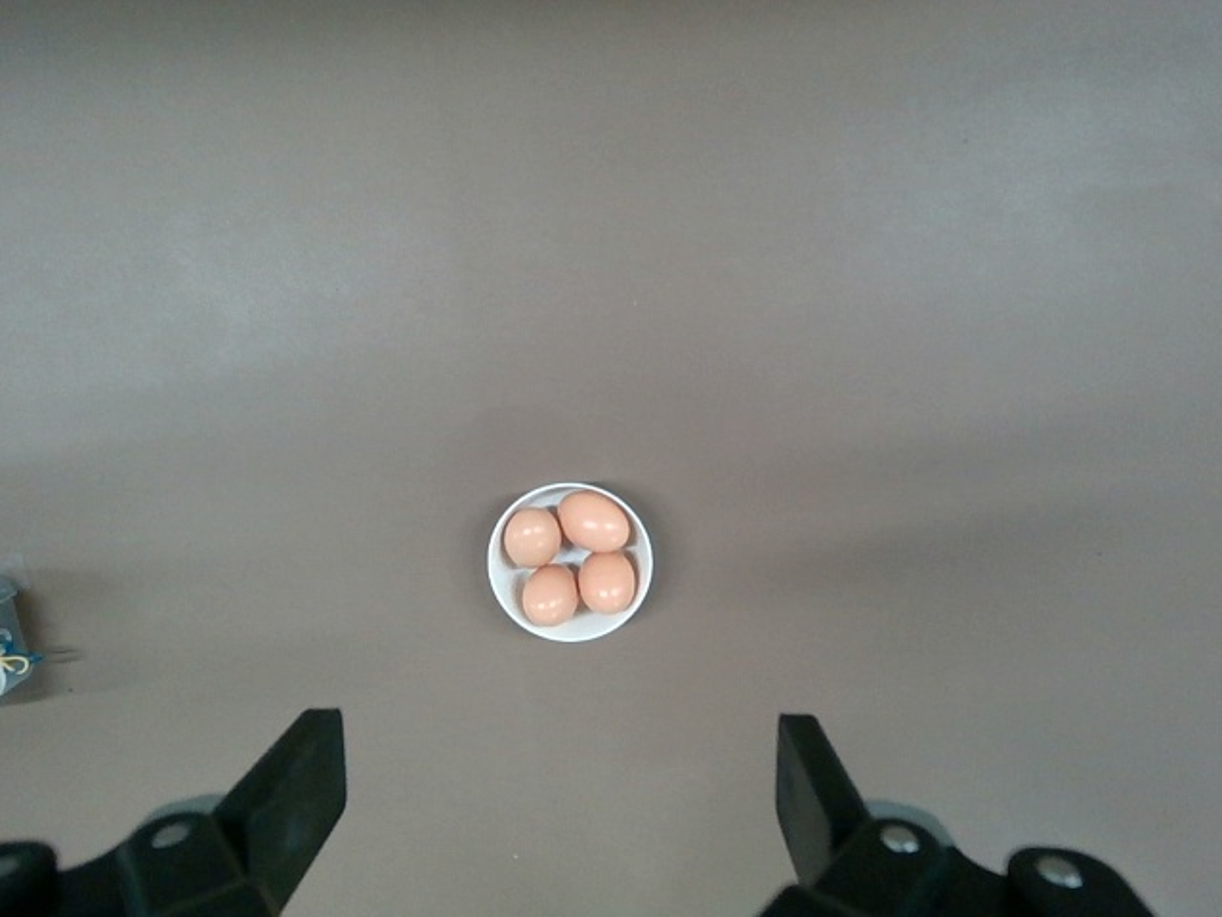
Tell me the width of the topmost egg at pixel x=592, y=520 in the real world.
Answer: about 0.05m
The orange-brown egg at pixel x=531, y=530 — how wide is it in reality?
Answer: about 0.04m
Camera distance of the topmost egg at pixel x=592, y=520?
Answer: about 0.53m
